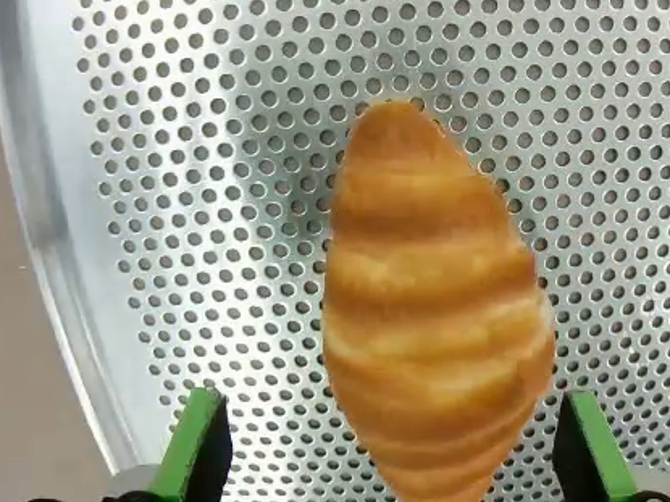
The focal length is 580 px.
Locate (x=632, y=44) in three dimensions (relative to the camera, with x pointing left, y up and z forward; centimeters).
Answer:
(-9.0, 6.4, 15.5)

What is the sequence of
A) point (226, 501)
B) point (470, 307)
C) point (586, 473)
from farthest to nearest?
point (226, 501)
point (470, 307)
point (586, 473)

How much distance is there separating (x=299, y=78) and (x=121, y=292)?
0.324 feet

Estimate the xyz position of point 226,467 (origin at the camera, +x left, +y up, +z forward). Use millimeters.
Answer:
(26, -51, 130)

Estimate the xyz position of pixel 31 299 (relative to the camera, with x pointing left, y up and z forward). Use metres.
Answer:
(0.120, -0.019, 0.208)

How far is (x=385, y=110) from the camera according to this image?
15.2 centimetres

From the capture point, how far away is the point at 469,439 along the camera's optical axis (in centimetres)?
15.7

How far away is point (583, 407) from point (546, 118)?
0.301 ft

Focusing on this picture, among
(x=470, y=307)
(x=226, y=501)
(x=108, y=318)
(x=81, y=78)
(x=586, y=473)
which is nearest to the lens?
(x=586, y=473)

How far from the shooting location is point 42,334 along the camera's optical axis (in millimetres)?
213

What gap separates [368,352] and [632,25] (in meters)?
0.128

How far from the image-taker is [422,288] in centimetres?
14.6

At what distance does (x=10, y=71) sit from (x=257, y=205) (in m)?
0.099

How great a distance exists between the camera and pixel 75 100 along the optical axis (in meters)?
0.177

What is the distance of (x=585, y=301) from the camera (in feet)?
0.612

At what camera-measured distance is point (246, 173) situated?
18.3 cm

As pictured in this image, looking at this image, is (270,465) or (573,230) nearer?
(573,230)

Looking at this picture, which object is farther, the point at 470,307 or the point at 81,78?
the point at 81,78

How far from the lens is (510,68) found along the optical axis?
0.164 meters

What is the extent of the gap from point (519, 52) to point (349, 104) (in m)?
0.054

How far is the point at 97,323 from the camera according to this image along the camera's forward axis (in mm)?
206

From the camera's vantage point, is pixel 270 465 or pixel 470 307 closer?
pixel 470 307

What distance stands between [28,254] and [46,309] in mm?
23
